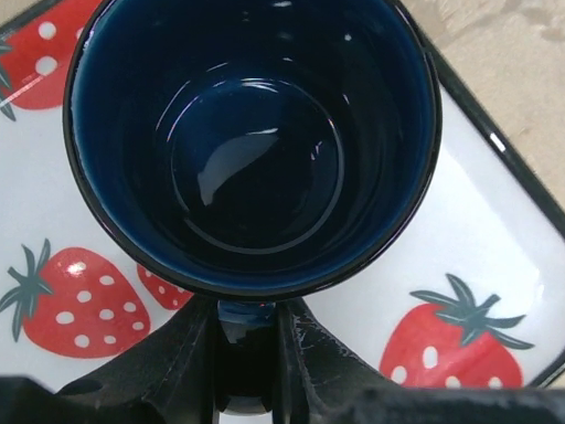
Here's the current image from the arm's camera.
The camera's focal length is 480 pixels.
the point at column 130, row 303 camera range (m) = 0.206
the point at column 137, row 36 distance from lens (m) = 0.125
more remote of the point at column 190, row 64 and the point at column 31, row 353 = point at column 31, row 353
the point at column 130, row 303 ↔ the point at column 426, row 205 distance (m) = 0.141
